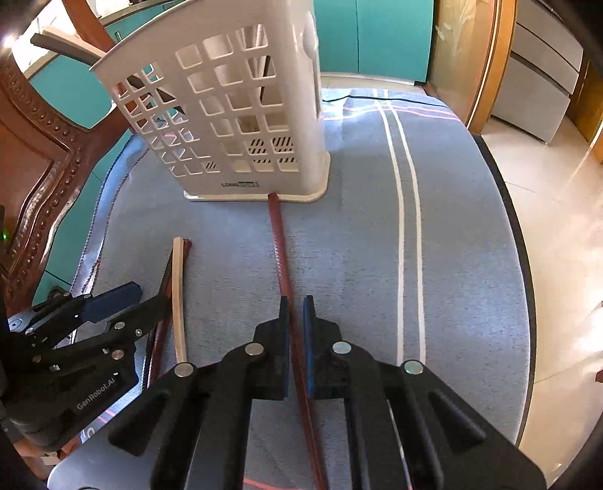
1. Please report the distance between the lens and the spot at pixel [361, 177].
about 173 mm
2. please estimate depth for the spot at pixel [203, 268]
about 163 mm
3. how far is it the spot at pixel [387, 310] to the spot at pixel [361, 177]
about 103 mm
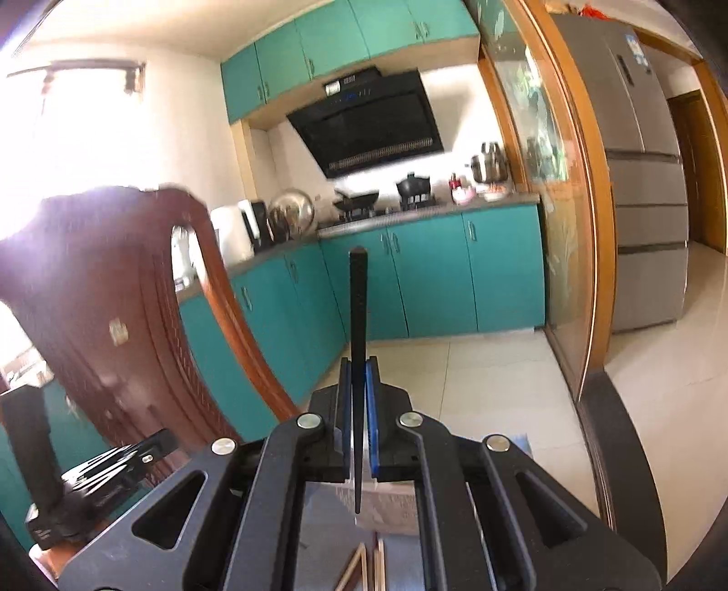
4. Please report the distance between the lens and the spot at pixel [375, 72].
about 1352 mm
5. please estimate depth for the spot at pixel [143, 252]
about 286 mm
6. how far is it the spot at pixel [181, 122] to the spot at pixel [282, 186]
about 1021 mm
